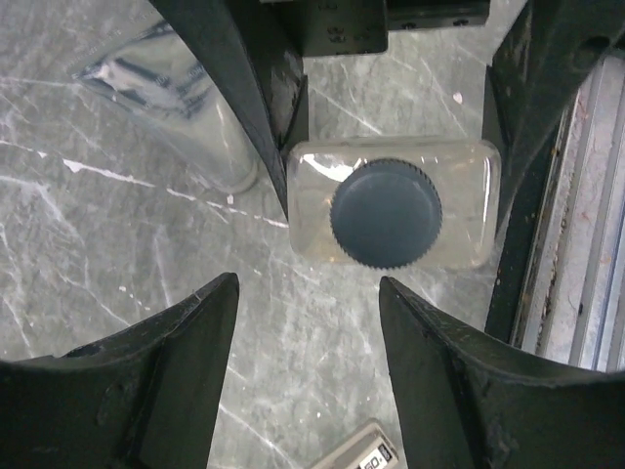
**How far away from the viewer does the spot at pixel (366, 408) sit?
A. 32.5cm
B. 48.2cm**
A.

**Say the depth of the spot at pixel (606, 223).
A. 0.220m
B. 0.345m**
B.

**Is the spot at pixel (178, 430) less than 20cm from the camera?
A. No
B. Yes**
B.

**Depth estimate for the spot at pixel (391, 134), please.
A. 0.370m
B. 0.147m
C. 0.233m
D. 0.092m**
A.

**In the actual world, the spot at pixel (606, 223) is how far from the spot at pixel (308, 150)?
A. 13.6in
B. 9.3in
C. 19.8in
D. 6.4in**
A.

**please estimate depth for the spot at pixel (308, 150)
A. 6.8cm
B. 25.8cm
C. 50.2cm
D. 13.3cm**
D.

